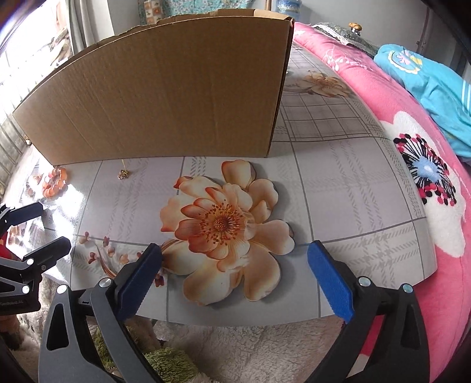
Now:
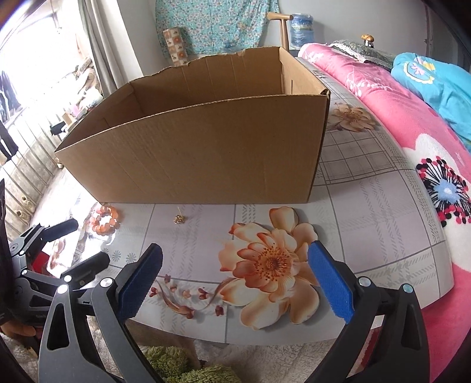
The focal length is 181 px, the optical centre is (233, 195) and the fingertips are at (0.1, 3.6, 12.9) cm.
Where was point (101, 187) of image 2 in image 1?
[52, 146]
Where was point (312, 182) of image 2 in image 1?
[272, 131]
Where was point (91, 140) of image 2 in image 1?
[41, 90]
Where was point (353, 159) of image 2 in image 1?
[323, 121]
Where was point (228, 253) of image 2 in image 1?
[172, 211]
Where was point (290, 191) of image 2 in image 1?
[246, 141]
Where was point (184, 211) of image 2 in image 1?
[129, 165]
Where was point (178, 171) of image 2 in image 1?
[120, 114]
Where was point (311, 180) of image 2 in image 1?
[271, 128]
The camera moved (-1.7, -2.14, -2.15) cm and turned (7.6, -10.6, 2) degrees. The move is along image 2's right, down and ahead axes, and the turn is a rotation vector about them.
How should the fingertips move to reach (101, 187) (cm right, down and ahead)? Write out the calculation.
Same point in image 1: (52, 146)
Lens distortion: too large to triangulate
Depth: about 18.9 cm
Right of the camera: about -17.0 cm
Down from the camera: about -1.0 cm
From the fingertips = (right, down, depth) - fingertips = (-17.0, -1.0, 18.9) - (0.1, 3.6, 12.9) = (-17.1, -4.6, 6.0) cm
Would the fingertips close on that exact spot? no
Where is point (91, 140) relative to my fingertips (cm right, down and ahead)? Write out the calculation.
Same point in image 1: (41, 90)
Lens distortion: too large to triangulate
Depth: about 12.0 cm
Right of the camera: about -12.8 cm
Down from the camera: about -4.9 cm
From the fingertips = (right, down, depth) - fingertips = (-12.8, -4.9, 12.0) - (0.1, 3.6, 12.9) = (-12.9, -8.5, -0.9) cm
Would the fingertips close on that exact spot? no
